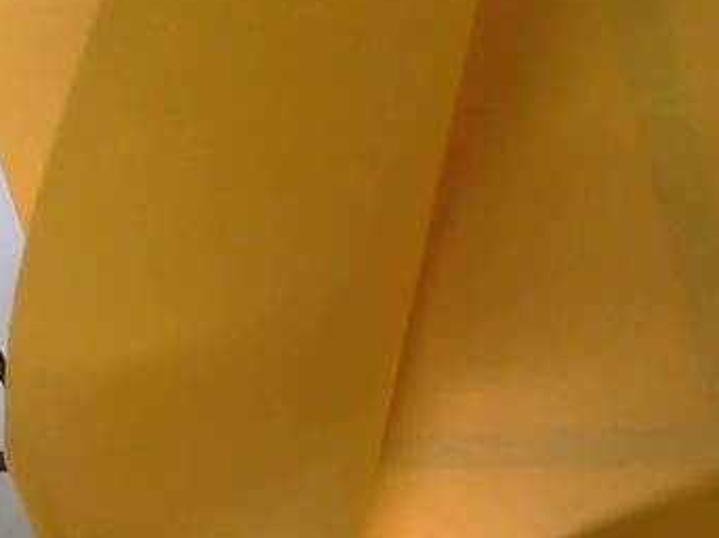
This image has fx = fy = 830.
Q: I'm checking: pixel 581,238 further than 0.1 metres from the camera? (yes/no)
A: no
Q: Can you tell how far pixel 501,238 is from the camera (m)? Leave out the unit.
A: 0.07
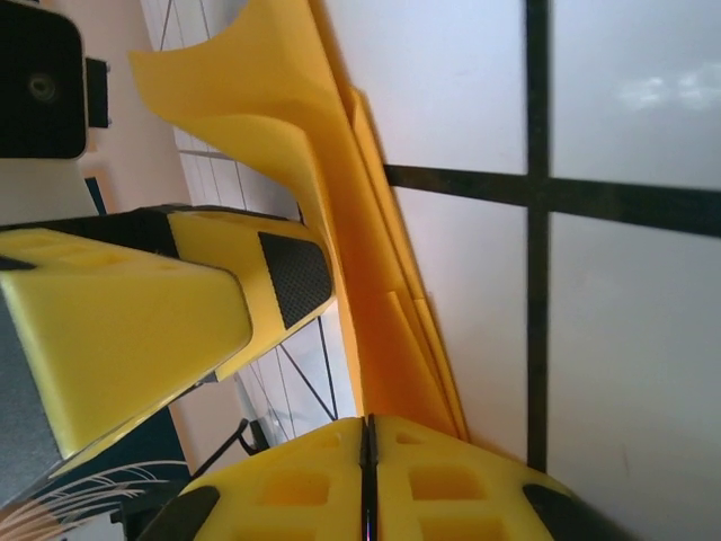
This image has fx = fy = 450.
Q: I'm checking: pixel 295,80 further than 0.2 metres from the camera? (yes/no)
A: no
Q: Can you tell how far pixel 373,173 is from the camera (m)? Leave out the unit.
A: 0.09
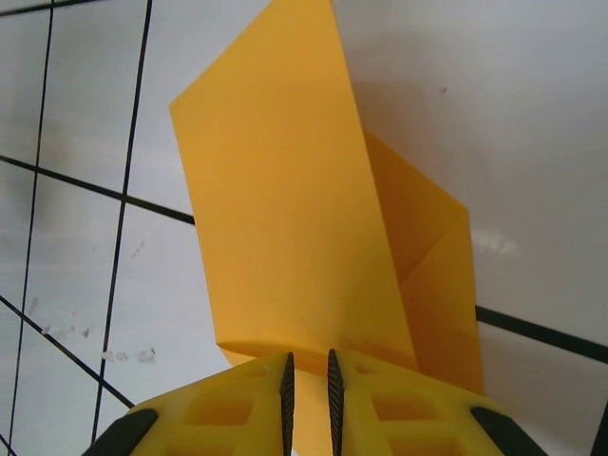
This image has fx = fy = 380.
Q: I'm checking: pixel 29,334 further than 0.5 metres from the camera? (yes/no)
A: no
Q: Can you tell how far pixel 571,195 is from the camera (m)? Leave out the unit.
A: 0.09
